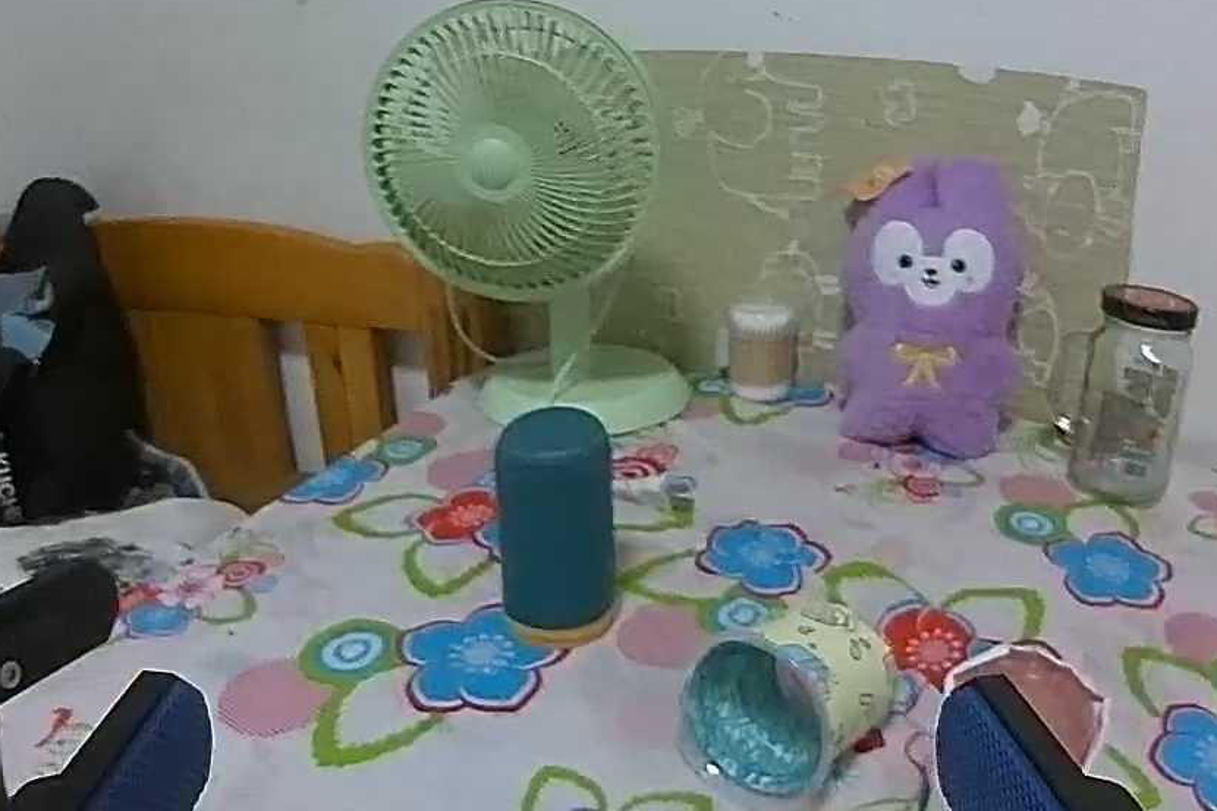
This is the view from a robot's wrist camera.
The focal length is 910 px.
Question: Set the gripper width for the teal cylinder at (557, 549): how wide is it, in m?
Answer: To fit around the teal cylinder at (557, 549), the fingers should spread 0.054 meters.

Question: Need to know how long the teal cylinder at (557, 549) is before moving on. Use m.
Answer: The physical length of the teal cylinder at (557, 549) comes to roughly 0.116 meters.

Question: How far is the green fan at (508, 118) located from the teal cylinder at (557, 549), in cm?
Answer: The estimated distance from the teal cylinder at (557, 549) to the green fan at (508, 118) is 29.6 centimeters.

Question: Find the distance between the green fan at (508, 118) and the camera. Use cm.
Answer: From the viewpoint of this photo, the green fan at (508, 118) is 56.3 centimeters away.

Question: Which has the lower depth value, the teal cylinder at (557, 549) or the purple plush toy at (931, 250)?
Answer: Of the teal cylinder at (557, 549) and the purple plush toy at (931, 250), the camera is closer to the teal cylinder.

